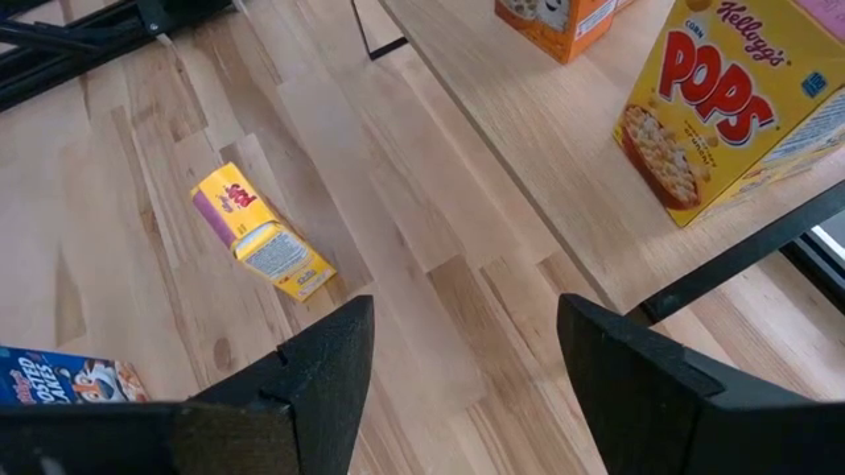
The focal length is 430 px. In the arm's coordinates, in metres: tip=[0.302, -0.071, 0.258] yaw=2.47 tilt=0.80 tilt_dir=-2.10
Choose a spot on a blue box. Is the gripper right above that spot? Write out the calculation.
Blue box: at (60, 376)
Where the gripper would land: (488, 396)
Gap right in the picture ~ -0.316 m
Gap up in the picture ~ 0.008 m
Picture right, in the arm's axes = (cos(yaw), sin(yaw)) = (cos(2.47), sin(2.47)) = (-0.783, 0.622)
Picture up, in the arm's axes = (-sin(yaw), cos(yaw)) = (-0.622, -0.783)
Move = gap right * picture right + gap up * picture up = -0.316 * (-0.783, 0.622) + 0.008 * (-0.622, -0.783) = (0.242, -0.203) m
Target = tip + move = (0.302, -0.071) + (0.242, -0.203) = (0.544, -0.274) m
Distance to move = sqrt(0.242**2 + (-0.203)**2) = 0.316 m
Lined up (within 0.02 m)? 0.316 >= 0.02, so no
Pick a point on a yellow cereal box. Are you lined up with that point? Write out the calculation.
Yellow cereal box: at (259, 231)
Where the gripper would land: (488, 396)
Gap right in the picture ~ -0.149 m
Gap up in the picture ~ 0.097 m
Picture right, in the arm's axes = (cos(yaw), sin(yaw)) = (cos(2.47), sin(2.47)) = (-0.783, 0.622)
Picture up, in the arm's axes = (-sin(yaw), cos(yaw)) = (-0.622, -0.783)
Move = gap right * picture right + gap up * picture up = -0.149 * (-0.783, 0.622) + 0.097 * (-0.622, -0.783) = (0.056, -0.169) m
Target = tip + move = (0.302, -0.071) + (0.056, -0.169) = (0.358, -0.240) m
Distance to move = sqrt(0.056**2 + (-0.169)**2) = 0.178 m
Lined up (within 0.02 m)? 0.178 >= 0.02, so no
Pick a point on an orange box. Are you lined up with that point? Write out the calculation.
Orange box: at (561, 20)
Where the gripper would land: (488, 396)
Gap right in the picture ~ 0.059 m
Gap up in the picture ~ 0.207 m
Picture right, in the arm's axes = (cos(yaw), sin(yaw)) = (cos(2.47), sin(2.47)) = (-0.783, 0.622)
Picture up, in the arm's axes = (-sin(yaw), cos(yaw)) = (-0.622, -0.783)
Move = gap right * picture right + gap up * picture up = 0.059 * (-0.783, 0.622) + 0.207 * (-0.622, -0.783) = (-0.175, -0.125) m
Target = tip + move = (0.302, -0.071) + (-0.175, -0.125) = (0.127, -0.196) m
Distance to move = sqrt((-0.175)**2 + (-0.125)**2) = 0.215 m
Lined up (within 0.02 m)? 0.215 >= 0.02, so no
